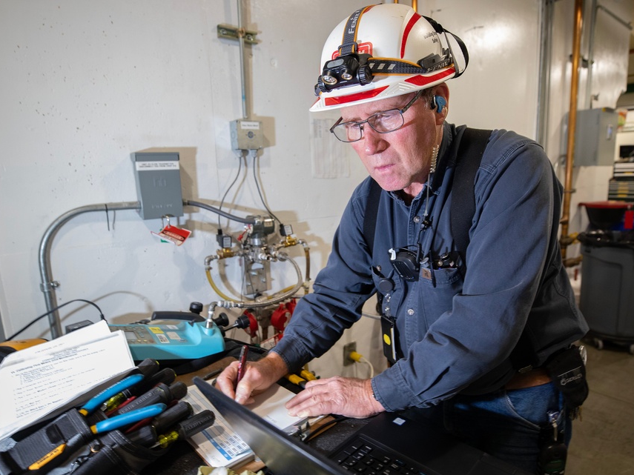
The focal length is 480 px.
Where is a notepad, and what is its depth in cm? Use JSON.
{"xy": [225, 437], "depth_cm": 80.8}
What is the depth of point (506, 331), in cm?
81.6
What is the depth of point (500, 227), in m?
0.84
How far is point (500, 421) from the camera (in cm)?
100.6
